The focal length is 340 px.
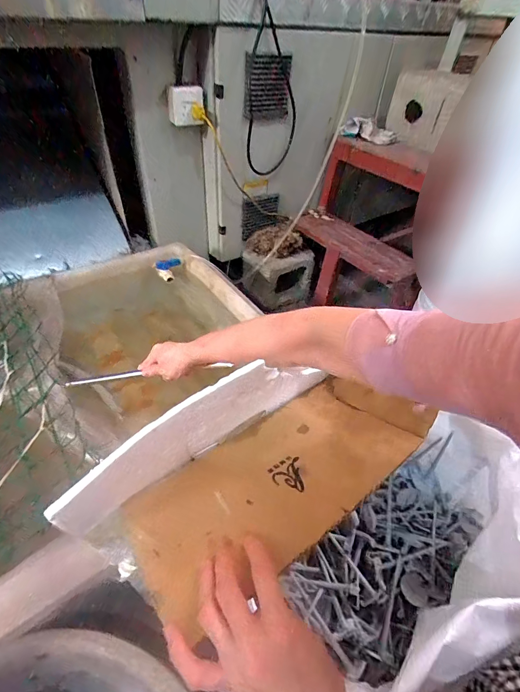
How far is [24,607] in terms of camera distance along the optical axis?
0.445 meters

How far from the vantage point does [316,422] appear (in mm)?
446

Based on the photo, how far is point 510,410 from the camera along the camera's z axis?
218 millimetres

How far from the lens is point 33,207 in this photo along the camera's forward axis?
1022 millimetres

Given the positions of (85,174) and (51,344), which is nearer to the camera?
(51,344)

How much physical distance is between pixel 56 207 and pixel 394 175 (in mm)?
1122

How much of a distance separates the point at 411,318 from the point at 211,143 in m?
0.972

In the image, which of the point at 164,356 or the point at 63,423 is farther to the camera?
the point at 63,423

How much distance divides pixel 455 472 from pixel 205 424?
1.352ft

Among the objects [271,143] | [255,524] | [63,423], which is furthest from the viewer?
[271,143]

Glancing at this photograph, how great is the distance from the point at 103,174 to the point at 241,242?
488 millimetres

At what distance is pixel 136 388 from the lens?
2.822 ft

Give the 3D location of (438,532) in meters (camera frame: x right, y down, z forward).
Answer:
(0.263, 0.276, 0.501)

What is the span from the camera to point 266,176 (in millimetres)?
1112

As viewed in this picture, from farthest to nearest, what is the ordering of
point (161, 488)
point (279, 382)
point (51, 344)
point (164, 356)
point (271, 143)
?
1. point (271, 143)
2. point (51, 344)
3. point (164, 356)
4. point (279, 382)
5. point (161, 488)

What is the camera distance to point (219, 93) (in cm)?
94.4

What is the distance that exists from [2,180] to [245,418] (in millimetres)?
1042

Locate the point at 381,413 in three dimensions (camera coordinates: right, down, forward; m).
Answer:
(0.147, 0.083, 0.412)

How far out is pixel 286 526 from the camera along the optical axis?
1.059 feet

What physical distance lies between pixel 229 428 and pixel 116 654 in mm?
394

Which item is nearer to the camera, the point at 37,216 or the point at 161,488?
the point at 161,488

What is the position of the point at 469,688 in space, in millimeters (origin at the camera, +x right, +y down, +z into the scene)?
(220, 359, 355)

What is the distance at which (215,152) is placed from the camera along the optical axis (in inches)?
41.09
